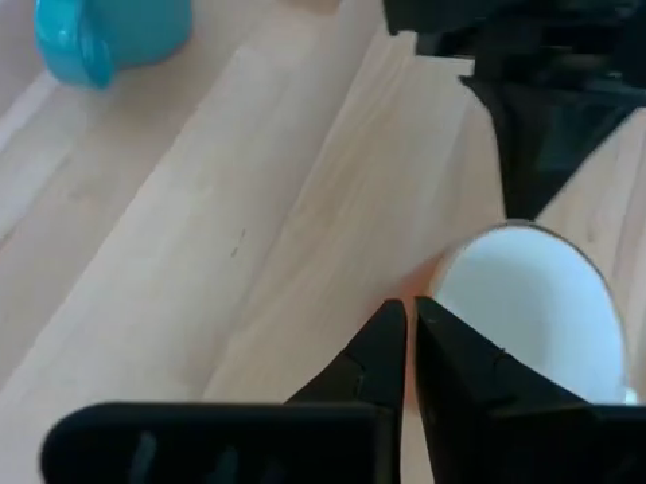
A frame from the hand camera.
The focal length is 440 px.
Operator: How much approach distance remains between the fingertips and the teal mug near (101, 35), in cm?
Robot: roughly 18.7 cm
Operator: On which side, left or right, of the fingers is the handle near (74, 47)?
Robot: left
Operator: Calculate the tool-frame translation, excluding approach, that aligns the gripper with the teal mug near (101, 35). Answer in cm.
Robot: 16.5 cm to the left, 8.6 cm up
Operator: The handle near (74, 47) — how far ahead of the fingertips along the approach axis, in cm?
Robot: roughly 16.3 cm
